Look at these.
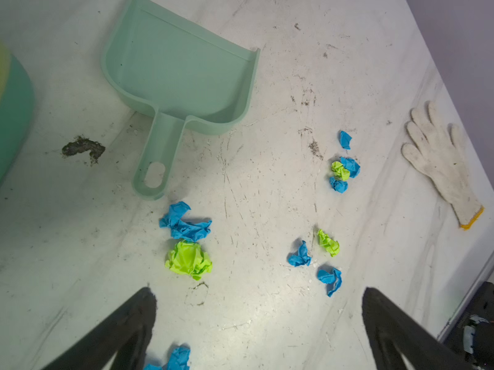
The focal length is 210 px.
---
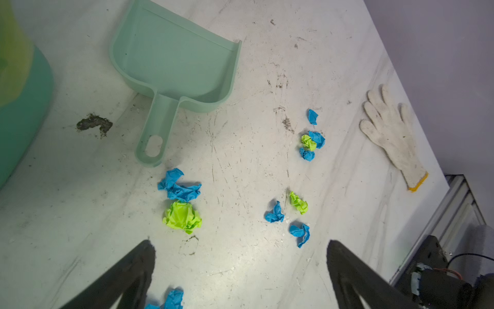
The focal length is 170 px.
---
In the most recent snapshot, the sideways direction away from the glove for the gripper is left.
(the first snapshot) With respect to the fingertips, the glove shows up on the right side of the frame.
